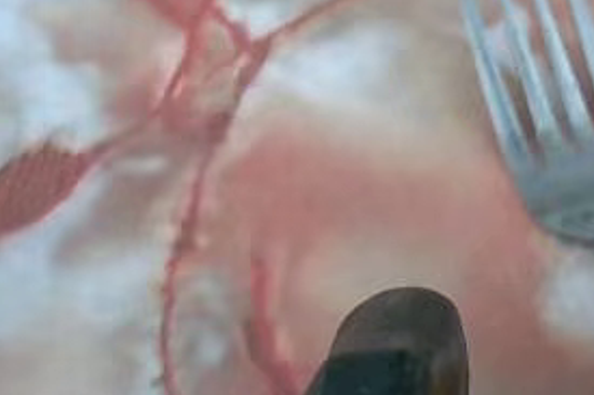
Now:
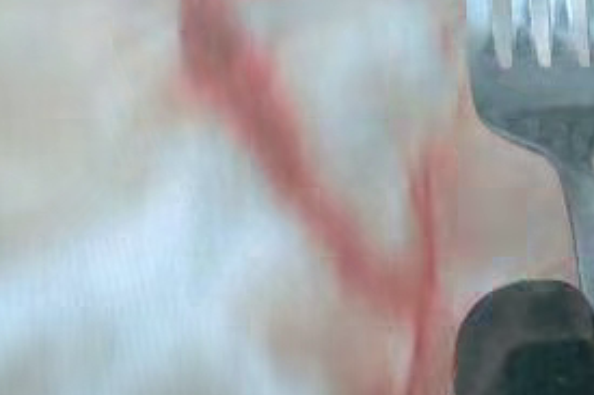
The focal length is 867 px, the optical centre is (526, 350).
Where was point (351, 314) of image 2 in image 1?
[133, 18]
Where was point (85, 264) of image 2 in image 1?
out of view
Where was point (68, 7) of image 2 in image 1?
out of view
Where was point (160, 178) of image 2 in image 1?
out of view
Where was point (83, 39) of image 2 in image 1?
out of view
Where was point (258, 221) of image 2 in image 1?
out of view
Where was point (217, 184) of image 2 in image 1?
out of view
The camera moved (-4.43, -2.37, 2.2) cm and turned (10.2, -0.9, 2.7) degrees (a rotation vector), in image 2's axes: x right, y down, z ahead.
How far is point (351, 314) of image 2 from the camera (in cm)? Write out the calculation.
Match in image 1: (133, 18)
Lens distortion: small
Corrected for the turn = (133, 18) rotated by (-10.2, 0.9, -2.7) degrees = (157, 204)
Shift in x = 157 - 351 = -194 px
Pixels from centre = 157 - 526 = -369 px
Depth = (focal length · move right - pixels from centre · move ahead) / shift = (867 · (-4.43) - (-369) · 2.2) / (-194) = (-3840.81 - (-811.8)) / (-194) = -3029.01 / (-194) = 15.6 cm
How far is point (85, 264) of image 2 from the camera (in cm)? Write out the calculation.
Match in image 1: out of view, so can't triangulate
Depth ≈ 16.5 cm
